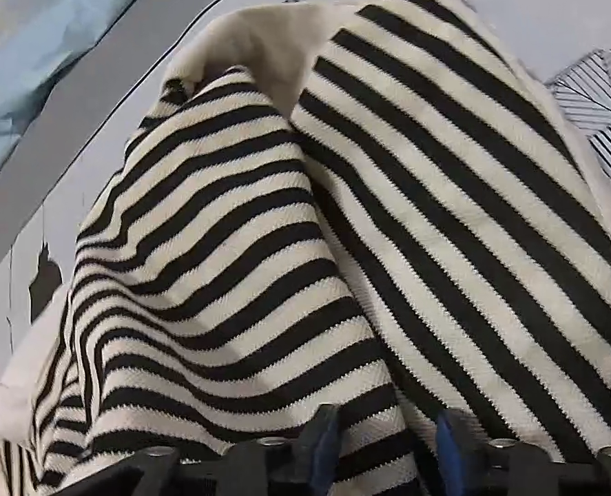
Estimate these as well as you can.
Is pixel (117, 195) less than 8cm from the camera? No.
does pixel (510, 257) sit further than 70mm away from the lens Yes.
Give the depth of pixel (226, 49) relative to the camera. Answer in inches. Estimated at 8.6in.
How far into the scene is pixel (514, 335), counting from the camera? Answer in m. Somewhere near 0.139m.
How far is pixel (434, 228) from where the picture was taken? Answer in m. Roughly 0.164m.
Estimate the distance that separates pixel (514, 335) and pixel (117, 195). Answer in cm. roughly 15.2cm
